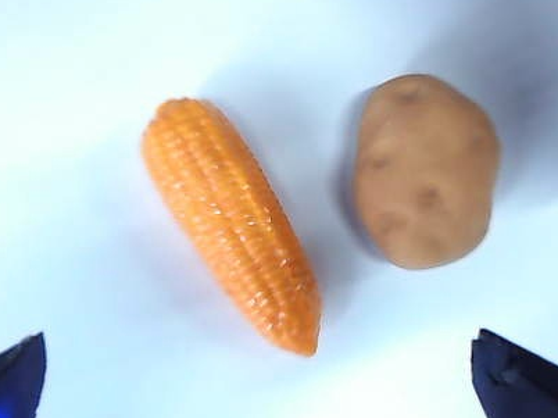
Operator: Which side of the potato, left or right in the camera view, faces away from the corn?
Robot: right
Operator: For someone looking through this camera's viewfinder, is the potato on their left or right?
Robot: right
